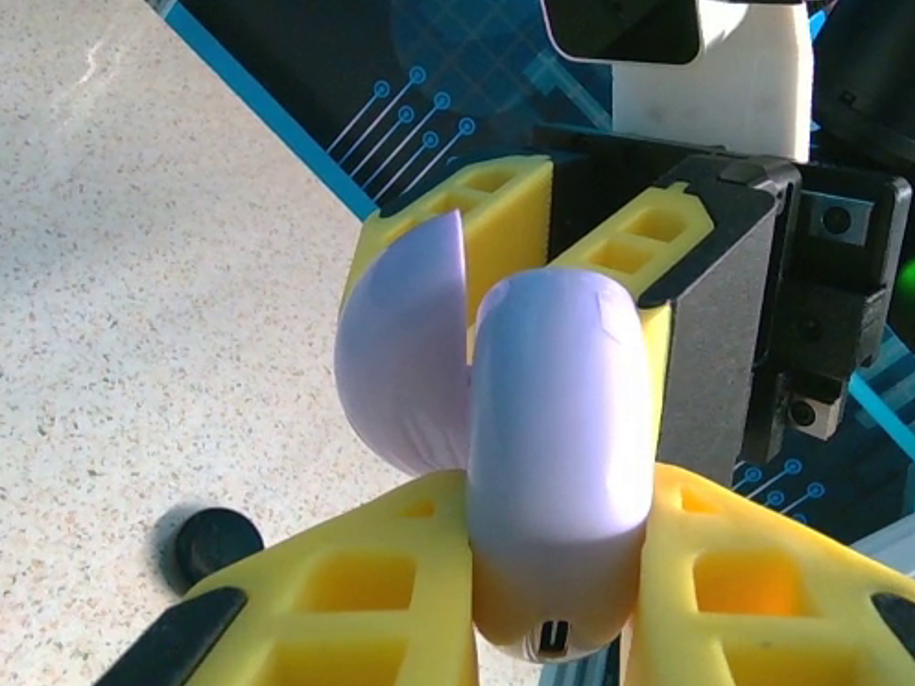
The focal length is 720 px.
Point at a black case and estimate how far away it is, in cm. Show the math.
Location: (209, 543)
Edges: (176, 558), (250, 520)
Span in the image = sqrt((250 - 176)**2 + (558 - 520)**2) = 83 px
Actual span ~ 3.9 cm
Distance = focal length * actual span / span in the image = 720 * 3.9 / 83 = 33.8 cm
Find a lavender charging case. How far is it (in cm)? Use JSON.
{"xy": [563, 436], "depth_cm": 7.0}
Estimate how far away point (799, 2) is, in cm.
14.2
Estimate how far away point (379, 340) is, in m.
0.10
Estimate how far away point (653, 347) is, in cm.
10.6
